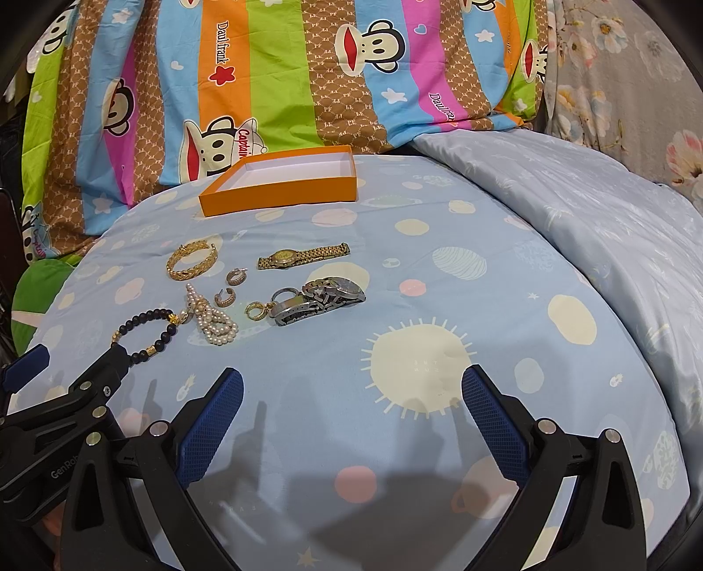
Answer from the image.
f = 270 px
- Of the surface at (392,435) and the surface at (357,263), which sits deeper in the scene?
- the surface at (357,263)
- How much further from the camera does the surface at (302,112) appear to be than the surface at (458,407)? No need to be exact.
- 387 millimetres
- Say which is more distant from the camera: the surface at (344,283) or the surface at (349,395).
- the surface at (344,283)
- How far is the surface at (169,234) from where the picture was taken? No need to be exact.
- 295 millimetres
